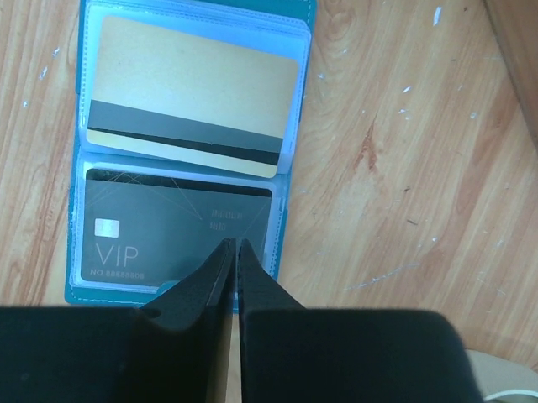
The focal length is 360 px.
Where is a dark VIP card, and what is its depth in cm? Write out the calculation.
Position in the image: (160, 218)
Endpoints: (84, 224), (264, 241)
Span in pixels = √((264 − 84)² + (241 − 224)²) = 181 px
Real span ≈ 8.4 cm
Distance from the camera = focal length × real span ÷ span in pixels = 360 × 8.4 ÷ 181 = 16.7 cm
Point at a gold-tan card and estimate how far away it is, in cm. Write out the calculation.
Position in the image: (192, 92)
Endpoints: (95, 78), (288, 118)
Span in pixels = √((288 − 95)² + (118 − 78)²) = 197 px
Real span ≈ 8.5 cm
Distance from the camera = focal length × real span ÷ span in pixels = 360 × 8.5 ÷ 197 = 15.5 cm
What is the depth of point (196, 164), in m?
0.166
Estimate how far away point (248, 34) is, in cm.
15.7
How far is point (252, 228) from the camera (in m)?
0.174
